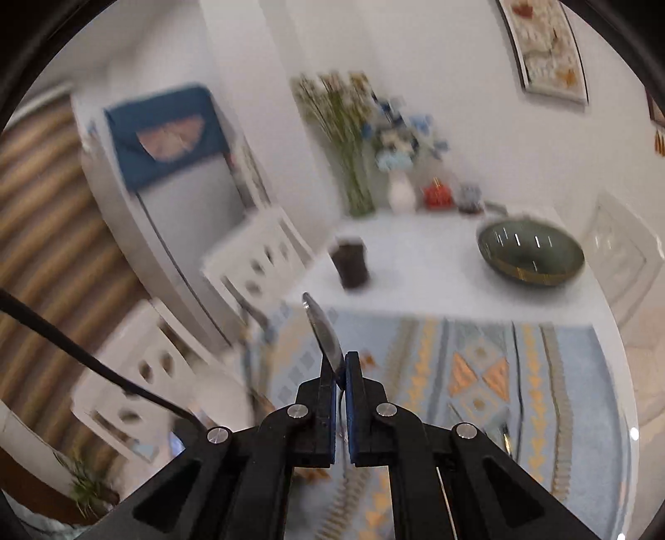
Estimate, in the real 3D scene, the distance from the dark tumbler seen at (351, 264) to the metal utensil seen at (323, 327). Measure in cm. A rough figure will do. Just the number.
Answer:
42
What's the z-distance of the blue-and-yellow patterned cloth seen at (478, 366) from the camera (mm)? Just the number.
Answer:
346
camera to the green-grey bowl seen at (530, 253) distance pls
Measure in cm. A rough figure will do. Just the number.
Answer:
47
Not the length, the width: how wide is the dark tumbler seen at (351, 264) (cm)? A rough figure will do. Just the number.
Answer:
7
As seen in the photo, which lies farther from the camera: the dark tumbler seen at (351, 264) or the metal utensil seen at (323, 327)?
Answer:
dark tumbler
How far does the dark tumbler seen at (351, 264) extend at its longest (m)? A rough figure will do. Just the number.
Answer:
0.12
